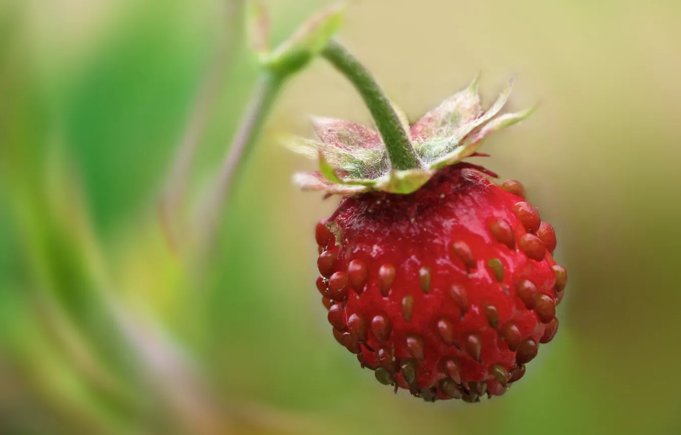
Please tell me the depth of the red strawberry @ <435, 258> as seen from the camera. No need to be exact.
47 millimetres
For this image, determine the depth of the strawberry calyx. No need to be exact.
49 millimetres
How far away from the viewer does the surface at <285, 59> sit? No need to be exact.
47 millimetres
What depth does the camera see the surface at <529, 321> at? No need to be exact.
48 millimetres
What's the distance to the surface at <488, 265> from the camera position? No need to be exact.
47 millimetres
Give me the depth of the surface at <455, 185>. No need to be exact.
48 millimetres
How far is the red strawberry @ <435, 258> to the strawberry calyx @ <426, 139>? No need to be exact.
6 millimetres
